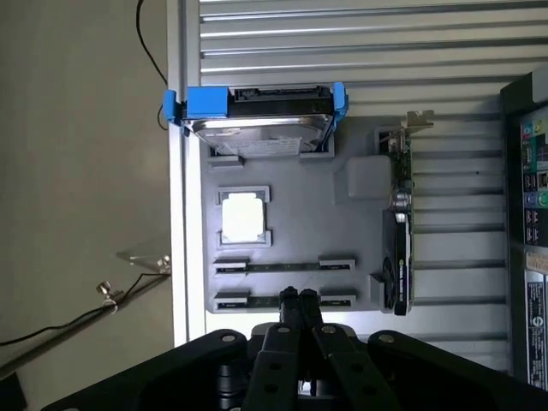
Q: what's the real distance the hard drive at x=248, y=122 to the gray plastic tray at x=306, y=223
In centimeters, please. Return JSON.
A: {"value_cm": 16.2}
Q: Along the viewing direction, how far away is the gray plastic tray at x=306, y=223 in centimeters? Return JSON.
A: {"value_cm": 35.2}
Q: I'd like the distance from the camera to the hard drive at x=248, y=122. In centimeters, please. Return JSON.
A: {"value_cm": 21.4}
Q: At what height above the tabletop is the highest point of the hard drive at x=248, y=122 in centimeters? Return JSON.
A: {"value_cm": 16.6}
